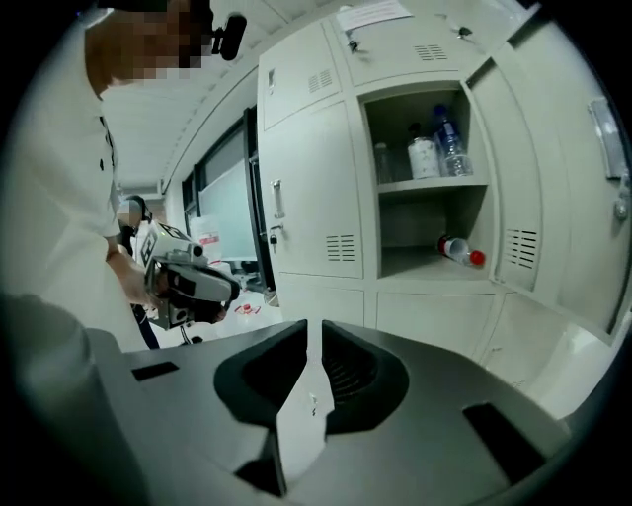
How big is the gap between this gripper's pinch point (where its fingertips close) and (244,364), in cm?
6.2

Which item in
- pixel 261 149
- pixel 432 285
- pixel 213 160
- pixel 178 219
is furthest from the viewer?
pixel 178 219

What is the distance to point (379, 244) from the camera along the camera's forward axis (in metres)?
0.32

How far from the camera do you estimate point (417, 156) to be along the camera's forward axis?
298 millimetres

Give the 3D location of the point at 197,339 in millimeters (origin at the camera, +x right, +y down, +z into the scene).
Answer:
(-1144, 857, 1088)

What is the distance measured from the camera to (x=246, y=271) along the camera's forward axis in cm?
213.9

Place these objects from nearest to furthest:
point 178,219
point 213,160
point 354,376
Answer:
point 354,376
point 213,160
point 178,219

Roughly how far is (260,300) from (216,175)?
6.958ft

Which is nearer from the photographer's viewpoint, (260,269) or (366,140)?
(366,140)

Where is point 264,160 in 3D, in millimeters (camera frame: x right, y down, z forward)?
(-165, -281, 413)

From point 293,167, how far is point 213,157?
2.76m

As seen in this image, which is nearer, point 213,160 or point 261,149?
point 261,149

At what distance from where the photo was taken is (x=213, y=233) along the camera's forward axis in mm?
1326

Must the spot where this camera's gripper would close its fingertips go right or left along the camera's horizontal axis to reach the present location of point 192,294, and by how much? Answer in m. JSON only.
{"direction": "left", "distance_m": 0.151}

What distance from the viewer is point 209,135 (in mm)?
1652

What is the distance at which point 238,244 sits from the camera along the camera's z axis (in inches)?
75.76

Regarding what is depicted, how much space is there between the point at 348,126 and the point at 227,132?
2420 mm

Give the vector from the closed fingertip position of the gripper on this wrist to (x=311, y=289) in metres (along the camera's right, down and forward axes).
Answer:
(-0.008, 0.057, 0.310)

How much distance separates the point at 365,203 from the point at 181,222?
4.16 m

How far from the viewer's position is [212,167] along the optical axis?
6.850 ft

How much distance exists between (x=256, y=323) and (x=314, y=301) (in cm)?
101.1

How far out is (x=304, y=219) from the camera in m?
0.38

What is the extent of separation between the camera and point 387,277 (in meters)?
0.32

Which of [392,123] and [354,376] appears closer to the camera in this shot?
[354,376]

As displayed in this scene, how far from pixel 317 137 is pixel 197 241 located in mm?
1491

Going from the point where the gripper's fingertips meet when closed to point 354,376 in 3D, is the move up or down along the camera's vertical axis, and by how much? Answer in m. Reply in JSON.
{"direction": "down", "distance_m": 0.027}

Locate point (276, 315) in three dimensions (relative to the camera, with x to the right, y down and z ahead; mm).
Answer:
(-369, 588, 1263)
